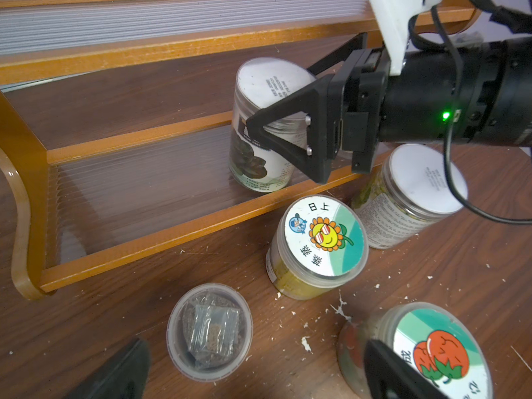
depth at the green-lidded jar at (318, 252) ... 0.200 metres
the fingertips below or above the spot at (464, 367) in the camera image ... Above
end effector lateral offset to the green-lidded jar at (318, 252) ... Right by 0.058 metres
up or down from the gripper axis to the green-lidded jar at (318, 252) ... Down
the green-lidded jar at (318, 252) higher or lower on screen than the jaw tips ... Higher
